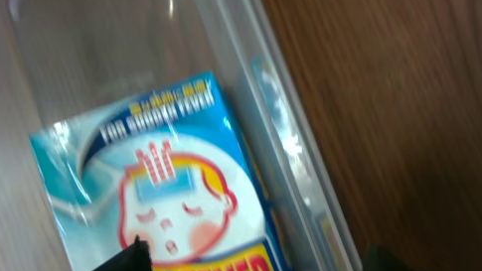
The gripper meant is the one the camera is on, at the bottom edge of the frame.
the move, not forward, that aims the claw at the container seen at (121, 32)?
A. right 3.5 inches, down 2.2 inches
B. left 3.5 inches, up 2.2 inches
C. left 3.5 inches, down 2.2 inches
D. right 3.5 inches, up 2.2 inches
B
What advance is still needed to bring the fingertips level with the container seen at (121, 32)?
A. 9.3 inches
B. 5.8 inches
C. 3.6 inches
D. 14.9 inches
B
